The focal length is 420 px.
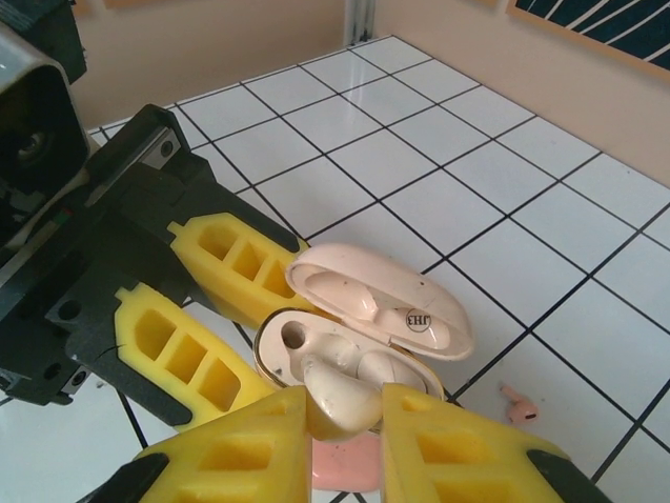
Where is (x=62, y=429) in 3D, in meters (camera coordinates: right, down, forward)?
(-0.195, 0.128, 0.293)

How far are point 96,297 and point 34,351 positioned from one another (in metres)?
0.028

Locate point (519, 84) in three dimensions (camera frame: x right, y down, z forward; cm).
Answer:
(26.0, -23.6, 58.6)

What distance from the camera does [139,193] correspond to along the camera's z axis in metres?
0.126

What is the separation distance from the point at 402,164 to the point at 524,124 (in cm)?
20.1

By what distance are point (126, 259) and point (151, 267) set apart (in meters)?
0.011

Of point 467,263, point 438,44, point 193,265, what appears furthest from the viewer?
point 438,44

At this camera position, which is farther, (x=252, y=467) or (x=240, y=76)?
(x=240, y=76)

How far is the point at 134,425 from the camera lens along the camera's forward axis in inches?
11.69

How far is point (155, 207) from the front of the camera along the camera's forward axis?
0.125m

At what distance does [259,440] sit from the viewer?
70 mm

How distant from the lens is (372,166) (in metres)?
0.496

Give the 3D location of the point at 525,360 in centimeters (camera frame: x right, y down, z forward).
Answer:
(15.8, 9.0, 34.3)

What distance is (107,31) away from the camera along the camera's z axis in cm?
52.8

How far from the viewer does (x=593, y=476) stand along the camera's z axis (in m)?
0.288

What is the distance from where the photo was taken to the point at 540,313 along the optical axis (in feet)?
1.223

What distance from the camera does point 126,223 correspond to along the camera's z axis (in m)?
0.125

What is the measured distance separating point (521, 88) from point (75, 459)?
2.146 ft

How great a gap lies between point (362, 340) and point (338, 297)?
1.3 cm

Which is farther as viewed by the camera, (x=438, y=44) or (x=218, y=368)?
(x=438, y=44)

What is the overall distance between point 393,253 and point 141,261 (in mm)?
300

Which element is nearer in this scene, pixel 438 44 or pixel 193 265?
pixel 193 265

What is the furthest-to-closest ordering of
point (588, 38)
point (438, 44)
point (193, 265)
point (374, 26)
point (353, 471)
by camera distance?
point (374, 26), point (438, 44), point (588, 38), point (353, 471), point (193, 265)
